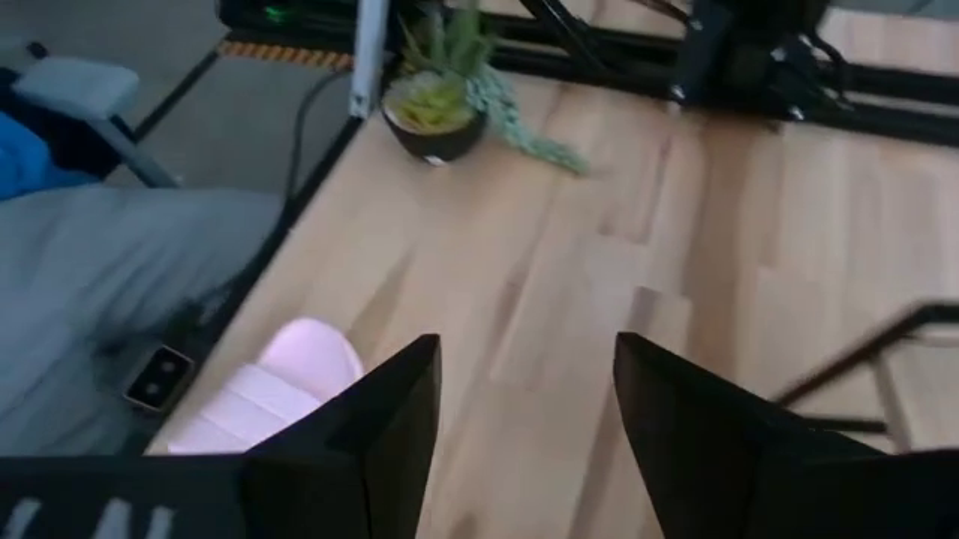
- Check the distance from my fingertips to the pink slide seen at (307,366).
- 29.4 cm
